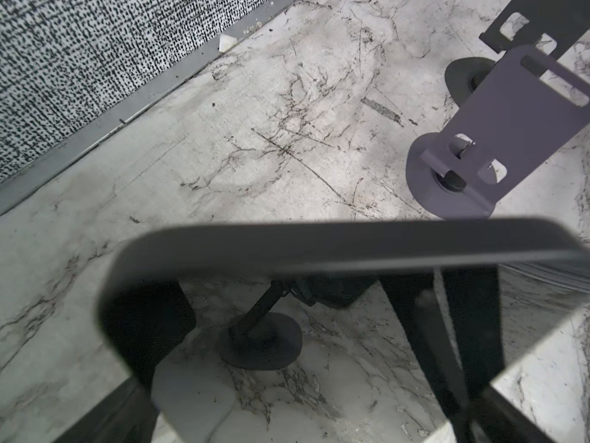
[INFO] fingertips to the slotted purple stand at column 512, row 128: 0.19 metres
